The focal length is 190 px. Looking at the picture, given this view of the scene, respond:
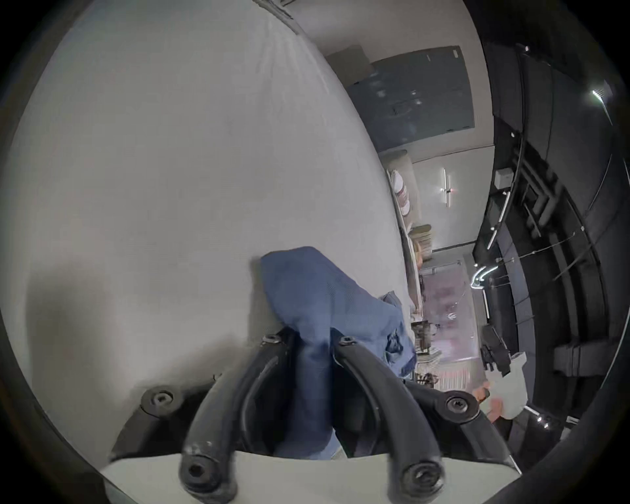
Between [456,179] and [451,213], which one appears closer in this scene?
[456,179]

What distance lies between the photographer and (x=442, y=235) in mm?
4509

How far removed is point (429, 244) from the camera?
4.801 metres

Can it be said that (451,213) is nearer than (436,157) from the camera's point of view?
No

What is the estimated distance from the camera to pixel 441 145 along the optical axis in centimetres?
237.0

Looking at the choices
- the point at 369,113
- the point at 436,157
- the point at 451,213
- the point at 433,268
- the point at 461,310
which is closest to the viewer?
the point at 369,113

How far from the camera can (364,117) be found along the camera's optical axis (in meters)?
2.264

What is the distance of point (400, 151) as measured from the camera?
2.639 metres

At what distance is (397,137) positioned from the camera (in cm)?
245.6

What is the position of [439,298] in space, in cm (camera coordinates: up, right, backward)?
(-175.7, 470.4, -595.5)

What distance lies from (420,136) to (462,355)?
6.841m

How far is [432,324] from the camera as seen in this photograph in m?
5.921

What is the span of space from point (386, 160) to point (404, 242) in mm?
1593

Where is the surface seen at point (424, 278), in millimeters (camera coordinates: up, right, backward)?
(-1061, 4347, -6614)

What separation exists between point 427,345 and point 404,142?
6992 millimetres

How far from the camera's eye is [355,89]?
1.876 m

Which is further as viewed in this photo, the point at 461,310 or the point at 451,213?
the point at 461,310

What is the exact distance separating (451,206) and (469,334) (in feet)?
14.976

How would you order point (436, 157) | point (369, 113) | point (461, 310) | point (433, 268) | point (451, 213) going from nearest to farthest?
point (369, 113)
point (436, 157)
point (451, 213)
point (461, 310)
point (433, 268)

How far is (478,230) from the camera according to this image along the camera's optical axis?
4117 millimetres

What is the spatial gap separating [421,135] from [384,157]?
749mm

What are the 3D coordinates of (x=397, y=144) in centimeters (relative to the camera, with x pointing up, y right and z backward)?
(177.8, 136.0, -257.1)

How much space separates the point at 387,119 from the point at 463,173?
195.8 cm
